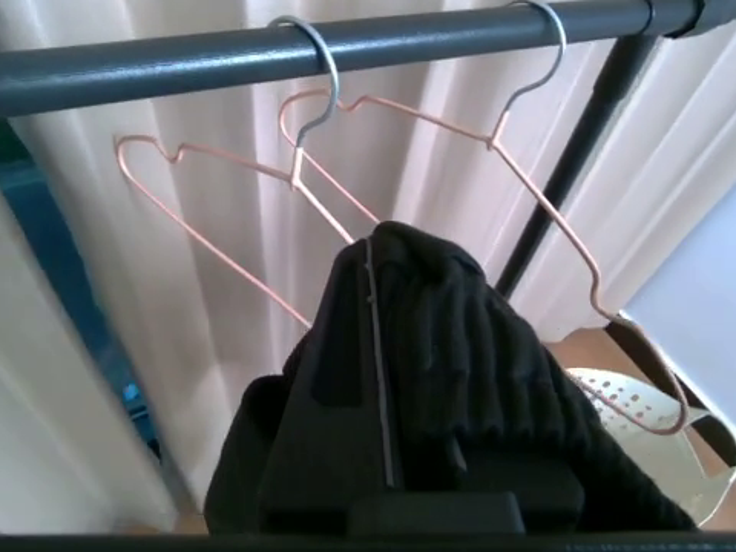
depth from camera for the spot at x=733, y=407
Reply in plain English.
From where the picture was taken, the spot at x=733, y=407 is about 1.394 m away.
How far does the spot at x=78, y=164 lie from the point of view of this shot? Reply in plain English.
In this image, the depth of the spot at x=78, y=164 is roughly 0.433 m.
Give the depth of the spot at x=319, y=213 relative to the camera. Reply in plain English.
Measured from the camera, the spot at x=319, y=213 is 0.700 m away.
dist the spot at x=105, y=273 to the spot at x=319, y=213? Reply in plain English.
Taking depth into account, the spot at x=105, y=273 and the spot at x=319, y=213 are 0.286 m apart.
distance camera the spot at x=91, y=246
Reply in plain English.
The camera sees the spot at x=91, y=246 at a depth of 0.509 m.
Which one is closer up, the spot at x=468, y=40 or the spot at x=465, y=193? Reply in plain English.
Of the spot at x=468, y=40 and the spot at x=465, y=193, the lower depth value goes to the spot at x=468, y=40.
